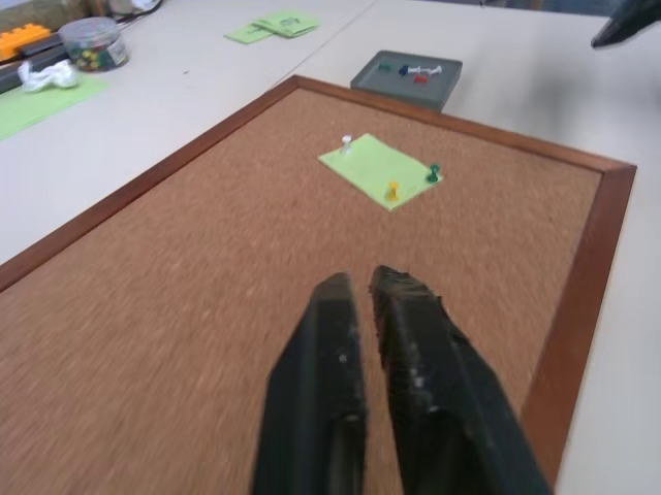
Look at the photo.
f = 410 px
In this picture, how far from the camera is the spot at (218, 406) (m)? Roughly is fine. Use a full sentence.
From where the picture was taken, the spot at (218, 406) is about 0.18m away.
How much farther into the scene does the spot at (242, 154) lie than the spot at (595, 249) (m)? Roughly is fine. Use a full sentence.
The front-to-back separation from the spot at (595, 249) back to the spot at (242, 154) is 0.09m.
Which one is farther, camera-wise: the spot at (625, 260) or the spot at (619, 165)? Use a full sentence.
Between the spot at (625, 260) and the spot at (619, 165), the one lying at greater depth is the spot at (619, 165).
What's the camera's distance to the spot at (121, 211) (m)? Roughly is fine. Use a full sentence.
In this image, the depth of the spot at (121, 211) is roughly 0.27m.
For the log: distance between the spot at (121, 211) and the spot at (242, 154) (m)? Roughly is fine. Use a full sentence.
The Euclidean distance from the spot at (121, 211) to the spot at (242, 154) measures 0.10m.
